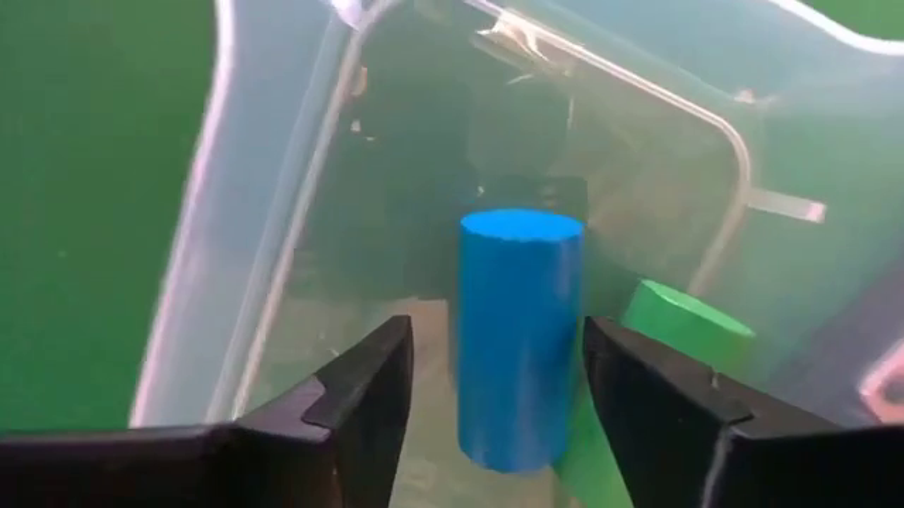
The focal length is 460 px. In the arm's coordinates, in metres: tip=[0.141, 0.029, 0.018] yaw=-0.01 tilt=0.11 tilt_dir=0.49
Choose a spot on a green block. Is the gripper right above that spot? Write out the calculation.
Green block: pixel (681, 328)
Going straight down, the gripper lands at: (505, 333)
Error right in the picture ~ 0.046 m
Error up in the picture ~ -0.002 m
Picture right, in the arm's axes = (cos(yaw), sin(yaw)) = (cos(-0.01), sin(-0.01)) = (1.000, -0.010)
Picture up, in the arm's axes = (-sin(yaw), cos(yaw)) = (0.010, 1.000)
Move = error right * picture right + error up * picture up = 0.046 * (1.000, -0.010) + (-0.002) * (0.010, 1.000) = (0.046, -0.002) m
New position = tip + move = (0.141, 0.029) + (0.046, -0.002) = (0.187, 0.027) m
Length of the move = sqrt(0.046**2 + (-0.002)**2) = 0.046 m
Lined up (within 0.02 m)? 0.046 >= 0.02, so no
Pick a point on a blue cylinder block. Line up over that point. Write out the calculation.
Blue cylinder block: pixel (519, 332)
Going straight down, the gripper lands at: (505, 333)
Error right in the picture ~ 0.004 m
Error up in the picture ~ 0.000 m
Picture right, in the arm's axes = (cos(yaw), sin(yaw)) = (cos(-0.01), sin(-0.01)) = (1.000, -0.010)
Picture up, in the arm's axes = (-sin(yaw), cos(yaw)) = (0.010, 1.000)
Move = error right * picture right + error up * picture up = 0.004 * (1.000, -0.010) + 0.000 * (0.010, 1.000) = (0.004, 0.000) m
New position = tip + move = (0.141, 0.029) + (0.004, 0.000) = (0.145, 0.029) m
Length of the move = sqrt(0.004**2 + 0.000**2) = 0.004 m
Lined up to begin with (within 0.02 m)? 0.004 < 0.02, so yes
